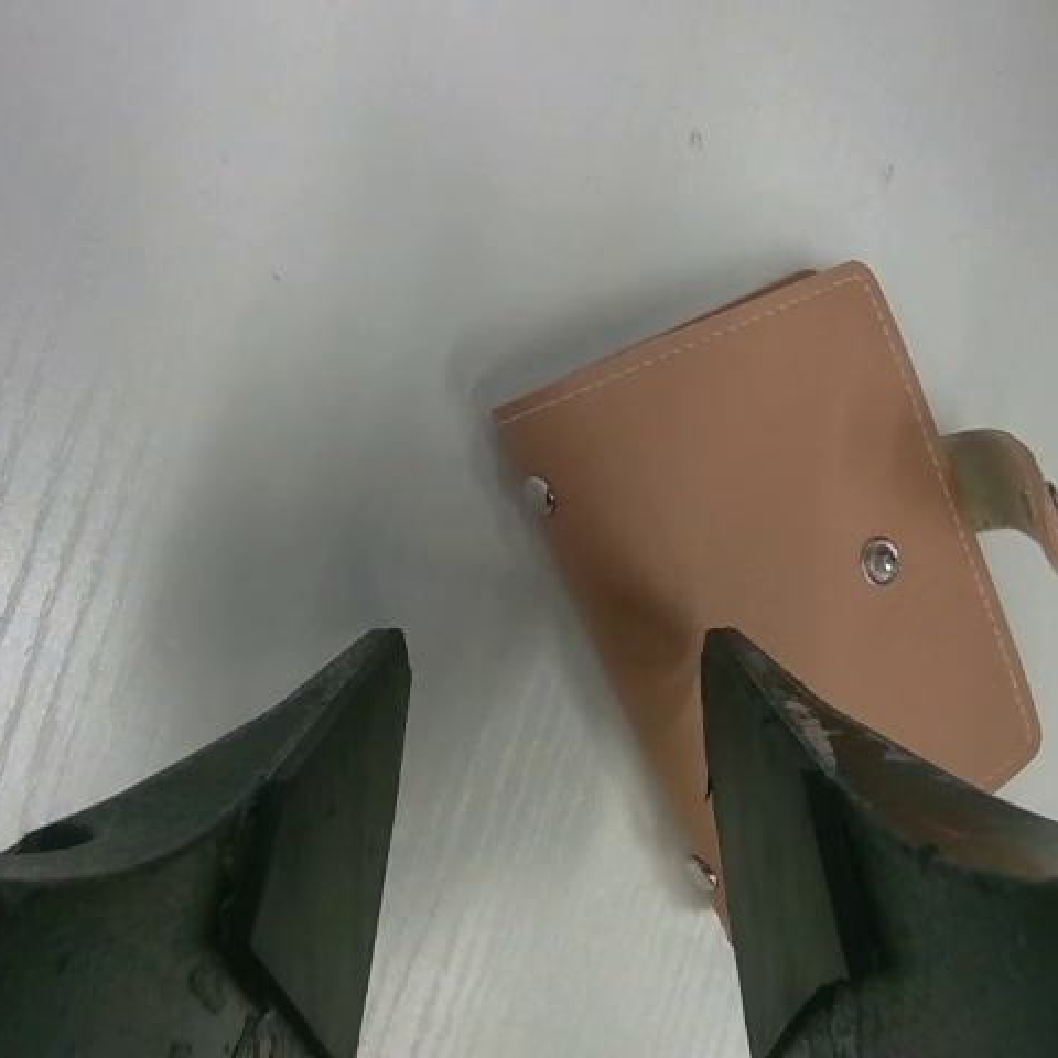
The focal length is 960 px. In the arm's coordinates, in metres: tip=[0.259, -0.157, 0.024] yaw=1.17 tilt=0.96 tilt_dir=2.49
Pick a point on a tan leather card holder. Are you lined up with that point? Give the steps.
Tan leather card holder: pixel (728, 457)
Where the gripper would land if it went straight down: (520, 643)
Error right in the image ≈ 0.031 m
Error up in the image ≈ 0.032 m
Image right, in the arm's axes = (cos(yaw), sin(yaw)) = (cos(1.17), sin(1.17)) = (0.390, 0.921)
Image up, in the arm's axes = (-sin(yaw), cos(yaw)) = (-0.921, 0.390)
Move = error right * image right + error up * image up = 0.031 * (0.390, 0.921) + 0.032 * (-0.921, 0.390) = (-0.017, 0.041) m
New position = tip + move = (0.259, -0.157) + (-0.017, 0.041) = (0.242, -0.116) m
Distance to move = sqrt((-0.017)^2 + 0.041^2) = 0.044 m
Lined up (within 0.02 m)? 0.044 >= 0.02, so no
